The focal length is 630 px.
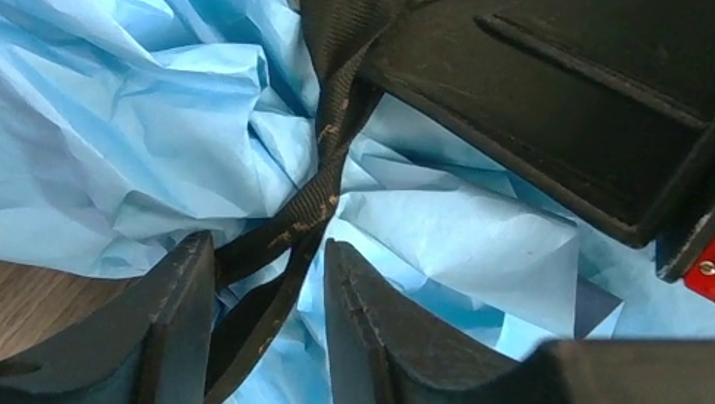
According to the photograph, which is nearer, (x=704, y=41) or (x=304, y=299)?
(x=704, y=41)

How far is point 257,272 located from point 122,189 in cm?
3.9

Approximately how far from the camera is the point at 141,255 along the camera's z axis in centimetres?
13.8

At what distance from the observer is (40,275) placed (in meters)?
0.183

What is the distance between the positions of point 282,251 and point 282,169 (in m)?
0.019

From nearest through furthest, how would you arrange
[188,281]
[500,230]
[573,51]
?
[188,281]
[573,51]
[500,230]

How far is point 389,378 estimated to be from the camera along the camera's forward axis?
0.072 metres

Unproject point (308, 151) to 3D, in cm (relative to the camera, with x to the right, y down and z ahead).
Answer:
(-1.1, -1.1, 13.8)

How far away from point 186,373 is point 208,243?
0.040 metres

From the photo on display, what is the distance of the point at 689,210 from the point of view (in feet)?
0.380

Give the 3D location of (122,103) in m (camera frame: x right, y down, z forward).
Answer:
(-0.046, -0.019, 0.119)

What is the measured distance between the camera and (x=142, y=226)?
0.128 metres

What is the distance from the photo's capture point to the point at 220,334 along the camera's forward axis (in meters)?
0.143

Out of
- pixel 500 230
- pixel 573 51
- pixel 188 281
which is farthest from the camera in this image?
pixel 500 230

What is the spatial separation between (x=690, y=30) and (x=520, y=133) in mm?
35

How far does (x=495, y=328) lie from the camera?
6.71 inches

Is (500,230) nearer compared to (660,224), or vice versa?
(660,224)

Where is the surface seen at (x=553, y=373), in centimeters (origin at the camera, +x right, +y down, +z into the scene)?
(1.0, 0.9, 3.6)

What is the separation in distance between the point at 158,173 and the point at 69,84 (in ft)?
0.080

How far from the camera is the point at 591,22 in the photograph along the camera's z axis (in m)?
0.126

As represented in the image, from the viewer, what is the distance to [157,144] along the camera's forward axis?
123mm

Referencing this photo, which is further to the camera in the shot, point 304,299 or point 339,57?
point 304,299

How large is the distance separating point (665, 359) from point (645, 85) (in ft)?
0.324
